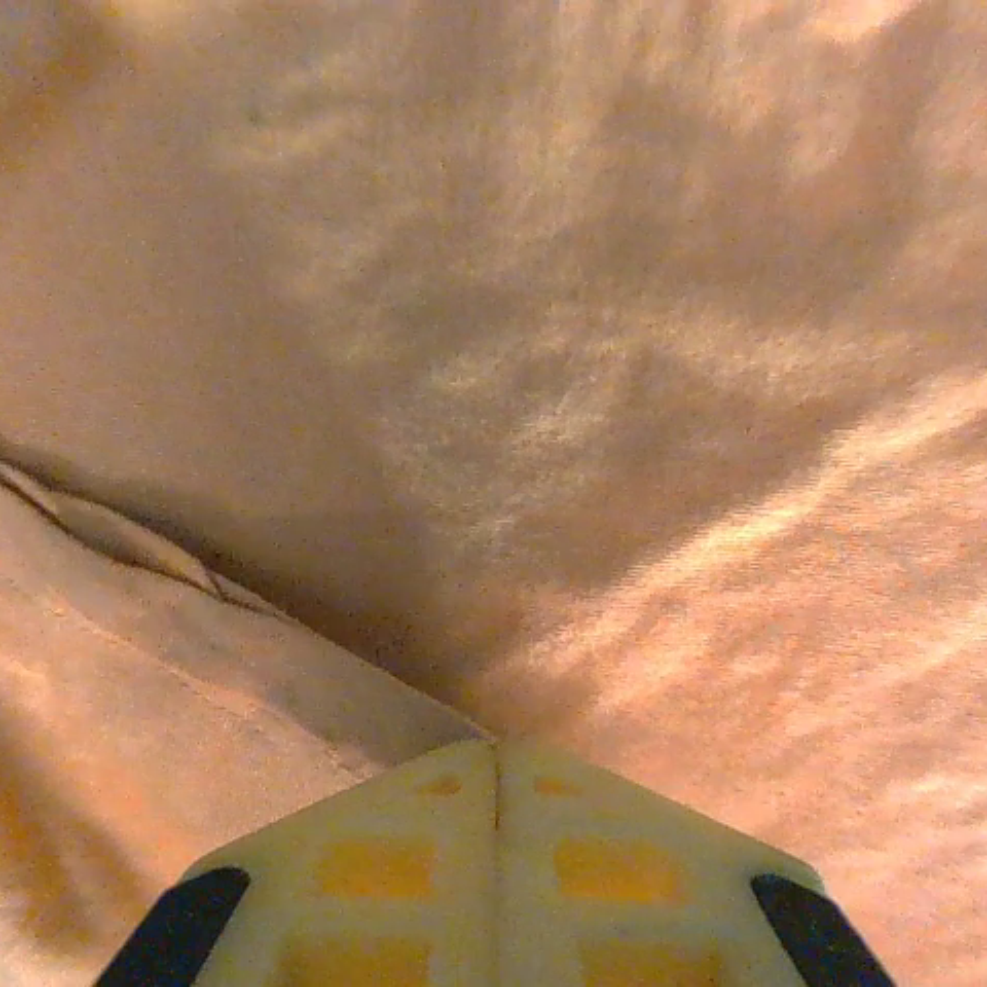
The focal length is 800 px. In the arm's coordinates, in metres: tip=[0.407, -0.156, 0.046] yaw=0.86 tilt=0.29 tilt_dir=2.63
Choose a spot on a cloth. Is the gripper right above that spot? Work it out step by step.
Cloth: pixel (644, 369)
Spot straight below the gripper: (512, 673)
Offset right in the image: about 0.019 m
Offset up in the image: about 0.047 m
Image right, in the arm's axes = (cos(yaw), sin(yaw)) = (cos(0.86), sin(0.86)) = (0.652, 0.758)
Image up, in the arm's axes = (-sin(yaw), cos(yaw)) = (-0.758, 0.652)
Move = offset right * image right + offset up * image up = 0.019 * (0.652, 0.758) + 0.047 * (-0.758, 0.652) = (-0.023, 0.045) m
Target = tip + move = (0.407, -0.156) + (-0.023, 0.045) = (0.384, -0.111) m
Distance to move = sqrt((-0.023)^2 + 0.045^2) = 0.051 m
Lined up (within 0.02 m)? 0.051 >= 0.02, so no
